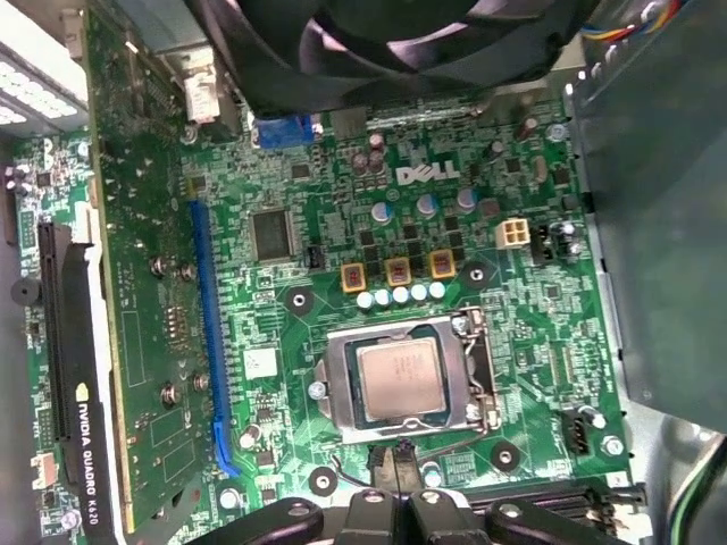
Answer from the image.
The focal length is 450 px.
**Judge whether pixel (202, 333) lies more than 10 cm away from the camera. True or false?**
true

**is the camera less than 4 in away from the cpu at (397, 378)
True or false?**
false

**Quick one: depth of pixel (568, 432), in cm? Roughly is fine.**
18 cm

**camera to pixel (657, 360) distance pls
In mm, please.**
169 mm

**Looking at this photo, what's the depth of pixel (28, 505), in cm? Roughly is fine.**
18 cm

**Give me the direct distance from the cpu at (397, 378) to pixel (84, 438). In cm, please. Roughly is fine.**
11 cm

